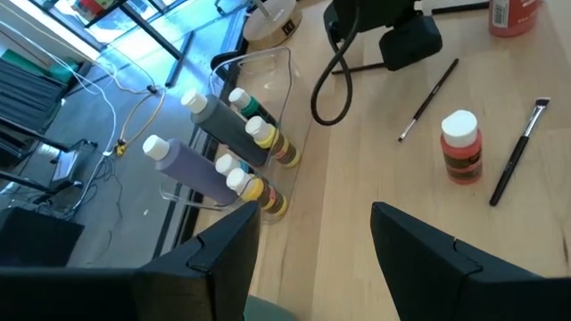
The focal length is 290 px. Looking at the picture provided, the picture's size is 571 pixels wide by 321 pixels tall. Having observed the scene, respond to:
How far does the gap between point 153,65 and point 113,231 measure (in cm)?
194.3

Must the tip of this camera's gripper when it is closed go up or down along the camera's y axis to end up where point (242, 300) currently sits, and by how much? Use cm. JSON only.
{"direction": "down", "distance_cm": 2.1}

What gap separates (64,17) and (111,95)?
136.5cm

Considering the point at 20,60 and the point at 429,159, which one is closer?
the point at 429,159

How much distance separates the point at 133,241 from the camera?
1.940 meters

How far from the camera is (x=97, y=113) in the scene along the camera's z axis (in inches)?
133.16

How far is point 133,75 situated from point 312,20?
3.416m

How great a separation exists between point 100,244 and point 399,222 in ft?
8.366

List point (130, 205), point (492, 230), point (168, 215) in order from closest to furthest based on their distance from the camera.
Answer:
point (492, 230)
point (168, 215)
point (130, 205)

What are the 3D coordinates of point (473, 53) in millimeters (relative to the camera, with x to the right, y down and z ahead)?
(247, -148, 382)

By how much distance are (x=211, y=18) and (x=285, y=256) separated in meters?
3.200

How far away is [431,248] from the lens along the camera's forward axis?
6.9 cm

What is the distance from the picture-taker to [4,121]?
2660 millimetres

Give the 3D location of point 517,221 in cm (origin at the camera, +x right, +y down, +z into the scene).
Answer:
(22.1, 5.6, 27.6)

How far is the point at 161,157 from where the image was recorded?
37.6cm

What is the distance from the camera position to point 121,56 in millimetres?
3903

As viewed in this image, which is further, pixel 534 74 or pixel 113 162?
pixel 113 162

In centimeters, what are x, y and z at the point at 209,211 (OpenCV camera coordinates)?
(-13.7, 8.4, 50.0)

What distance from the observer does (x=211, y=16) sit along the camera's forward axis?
118.85 inches

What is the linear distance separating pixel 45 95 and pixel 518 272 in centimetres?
543.0

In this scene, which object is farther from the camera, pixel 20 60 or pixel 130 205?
pixel 20 60

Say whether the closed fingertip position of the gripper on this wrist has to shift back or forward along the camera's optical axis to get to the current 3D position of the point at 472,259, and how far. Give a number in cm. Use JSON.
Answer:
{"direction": "back", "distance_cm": 4.7}

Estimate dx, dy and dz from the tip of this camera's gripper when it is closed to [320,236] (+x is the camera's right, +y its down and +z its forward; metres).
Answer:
(0.032, 0.076, 0.263)

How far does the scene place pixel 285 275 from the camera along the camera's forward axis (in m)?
0.373

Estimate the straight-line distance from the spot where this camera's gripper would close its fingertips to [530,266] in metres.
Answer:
0.264

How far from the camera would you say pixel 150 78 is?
307.2 cm

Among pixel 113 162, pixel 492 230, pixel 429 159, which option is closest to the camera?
pixel 492 230
